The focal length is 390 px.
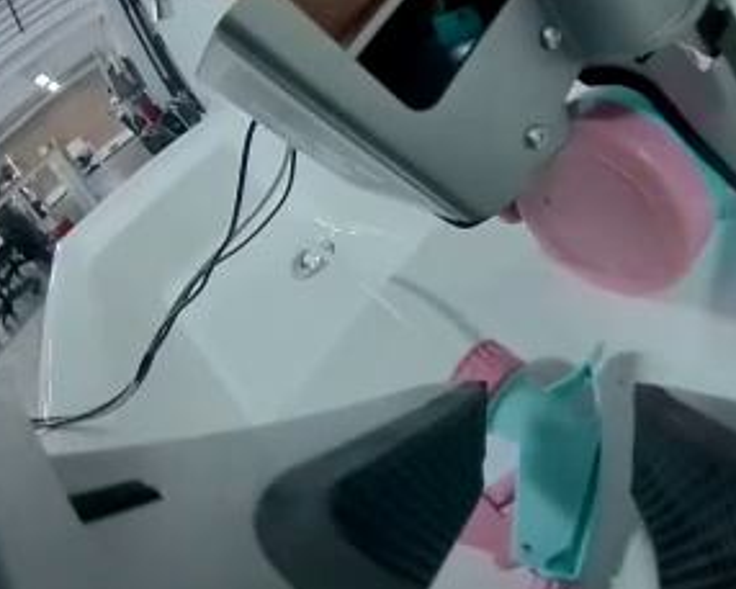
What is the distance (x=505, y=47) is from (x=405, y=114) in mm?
32

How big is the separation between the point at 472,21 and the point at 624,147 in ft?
0.20

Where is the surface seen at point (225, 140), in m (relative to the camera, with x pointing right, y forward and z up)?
(-0.282, 0.738, 0.269)

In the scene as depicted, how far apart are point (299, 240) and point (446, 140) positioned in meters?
0.50

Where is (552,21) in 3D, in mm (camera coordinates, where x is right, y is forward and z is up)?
(42, 76, 70)

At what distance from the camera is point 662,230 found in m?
0.10

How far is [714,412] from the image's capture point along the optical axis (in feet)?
0.17

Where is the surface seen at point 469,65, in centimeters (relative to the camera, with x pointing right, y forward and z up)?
(2.1, 8.2, 5.5)

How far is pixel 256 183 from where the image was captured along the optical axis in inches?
27.09

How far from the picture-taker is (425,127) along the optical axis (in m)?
0.09

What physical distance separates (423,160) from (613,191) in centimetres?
7.0

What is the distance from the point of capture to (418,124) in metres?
0.09

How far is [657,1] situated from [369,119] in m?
0.08

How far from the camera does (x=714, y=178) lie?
0.09m

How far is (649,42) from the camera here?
66 millimetres

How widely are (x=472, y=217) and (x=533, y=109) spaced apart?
0.03 metres

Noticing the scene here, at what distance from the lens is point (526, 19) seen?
0.08 m

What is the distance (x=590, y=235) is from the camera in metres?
0.12
